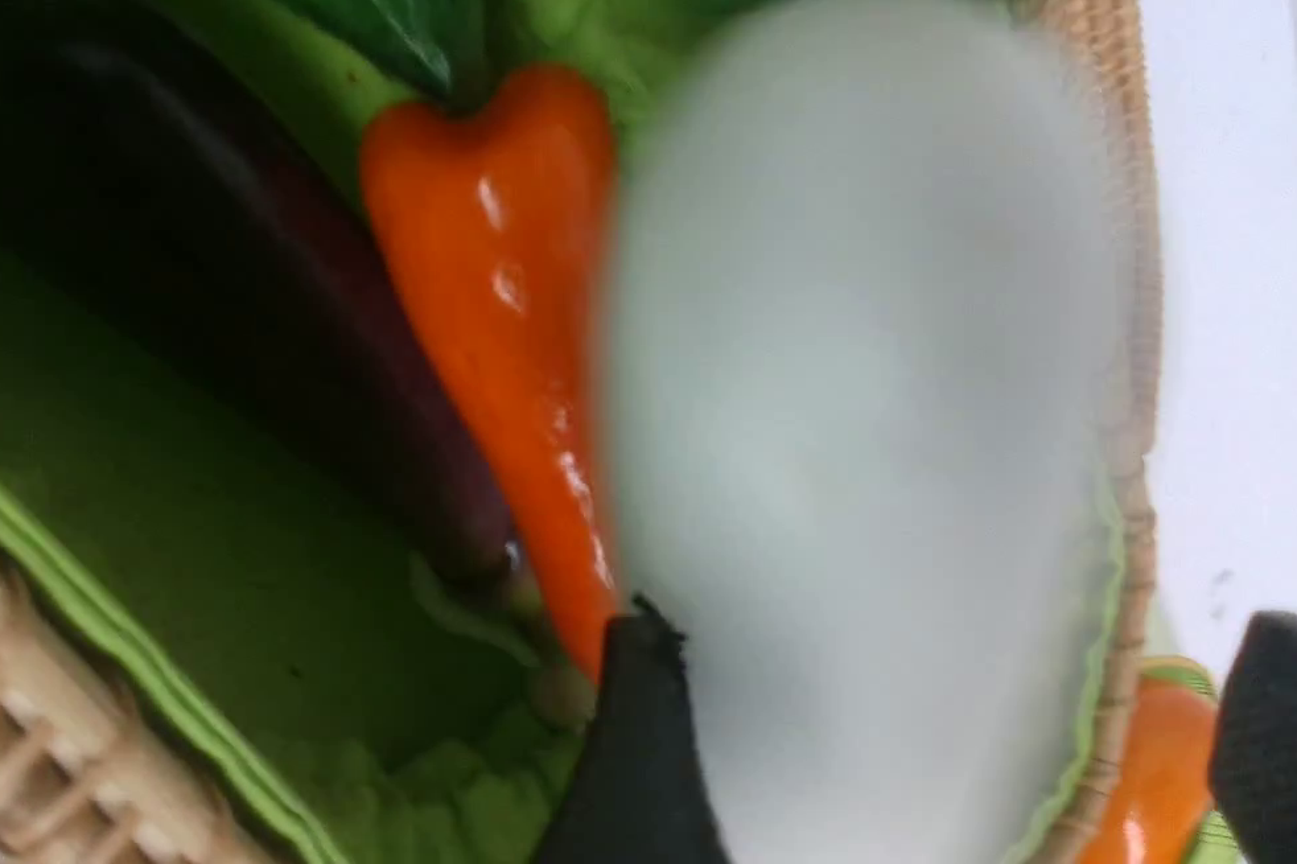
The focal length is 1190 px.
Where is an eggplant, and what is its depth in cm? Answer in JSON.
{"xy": [103, 148], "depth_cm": 18.1}
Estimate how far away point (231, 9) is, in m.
0.21
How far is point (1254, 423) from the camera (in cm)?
52.8
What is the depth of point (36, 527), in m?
0.10
